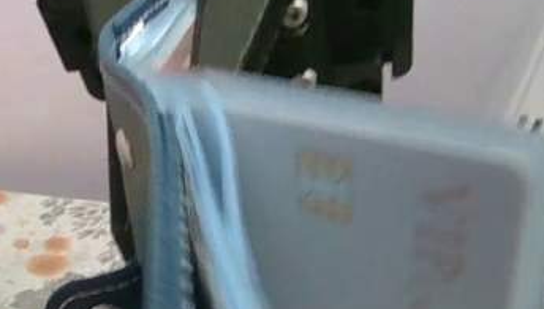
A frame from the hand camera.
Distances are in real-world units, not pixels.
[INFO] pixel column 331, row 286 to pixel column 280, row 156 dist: 1.8 cm.
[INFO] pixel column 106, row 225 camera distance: 74.7 cm.
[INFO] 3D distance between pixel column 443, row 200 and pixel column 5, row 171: 86.6 cm.
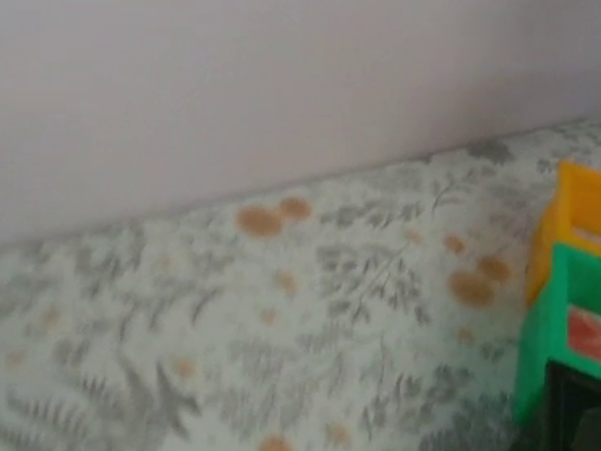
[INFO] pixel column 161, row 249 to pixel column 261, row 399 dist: 14.8 cm.
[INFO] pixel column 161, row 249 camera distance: 53.8 cm.
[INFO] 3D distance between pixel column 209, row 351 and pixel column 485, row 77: 39.6 cm.
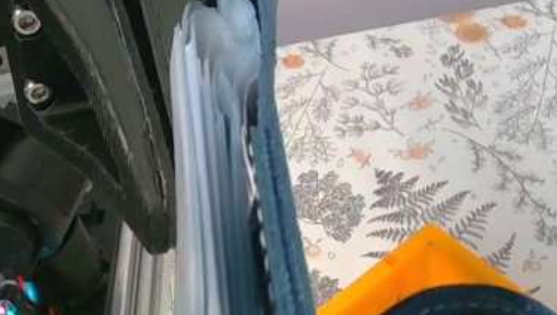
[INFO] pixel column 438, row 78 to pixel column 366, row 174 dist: 12.6 cm.
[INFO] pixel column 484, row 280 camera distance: 34.8 cm.
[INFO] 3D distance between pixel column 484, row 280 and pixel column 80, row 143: 26.4 cm.
